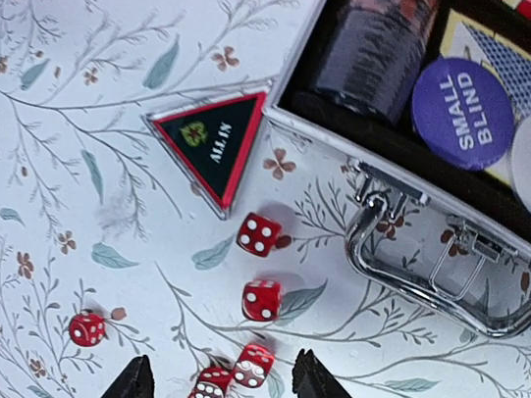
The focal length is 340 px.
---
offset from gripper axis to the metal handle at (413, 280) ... 8.3 centimeters to the right, 0.3 centimeters up.
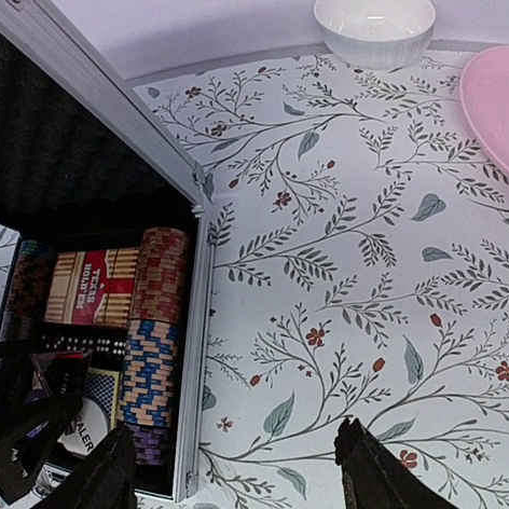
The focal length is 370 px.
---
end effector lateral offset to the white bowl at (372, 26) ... 14.5 centimeters to the right.
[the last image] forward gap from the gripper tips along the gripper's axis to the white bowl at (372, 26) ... 31.6 centimeters.
